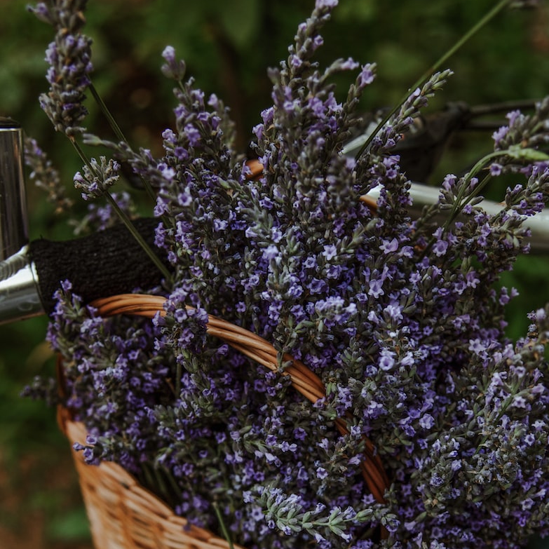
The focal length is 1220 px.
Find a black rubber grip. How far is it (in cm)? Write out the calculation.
Position in the image: (97, 263)
Endpoints: (37, 272), (163, 253)
Size in pixels = sqrt((163 - 37)^2 + (272 - 253)^2) = 127 px
Physical size: about 8.7 cm
Depth = focal length * physical size / size in pixels = 1220 * 8.7 / 127 = 83.6 cm
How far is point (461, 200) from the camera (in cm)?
76.4
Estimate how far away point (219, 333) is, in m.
0.77
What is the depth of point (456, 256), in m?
0.78
